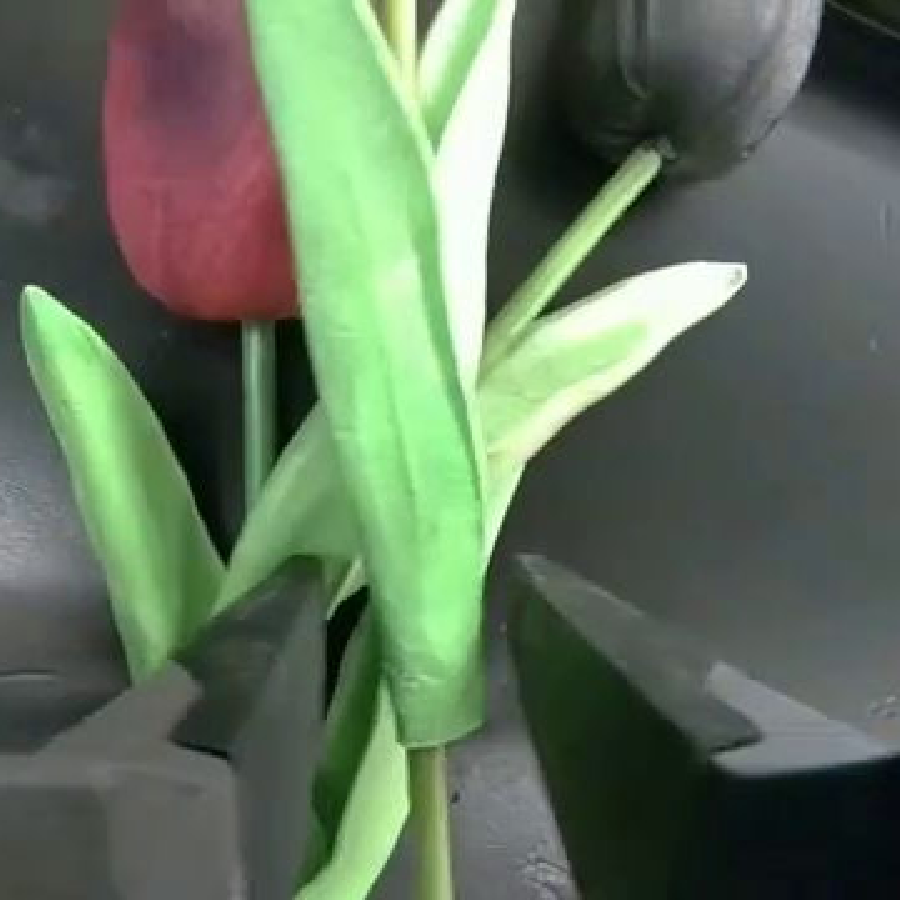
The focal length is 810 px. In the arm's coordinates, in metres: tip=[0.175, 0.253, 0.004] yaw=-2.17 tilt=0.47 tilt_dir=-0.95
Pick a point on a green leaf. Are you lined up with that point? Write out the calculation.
Green leaf: at (386, 403)
Spot straight below the gripper: (427, 597)
Offset right in the picture ~ -0.010 m
Offset up in the picture ~ 0.022 m
Picture right, in the arm's axes = (cos(yaw), sin(yaw)) = (cos(-2.17), sin(-2.17)) = (-0.564, -0.826)
Picture up, in the arm's axes = (-sin(yaw), cos(yaw)) = (0.826, -0.564)
Move = offset right * picture right + offset up * picture up = -0.010 * (-0.564, -0.826) + 0.022 * (0.826, -0.564) = (0.024, -0.004) m
Goal = tip + move = (0.175, 0.253) + (0.024, -0.004) = (0.199, 0.249) m
Length of the move = sqrt(0.024**2 + (-0.004)**2) = 0.024 m
Lined up (within 0.02 m)? 0.024 >= 0.02, so no
